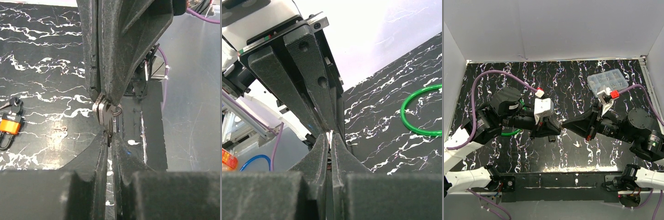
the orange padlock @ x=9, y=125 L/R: left
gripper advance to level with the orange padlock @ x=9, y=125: 19 cm
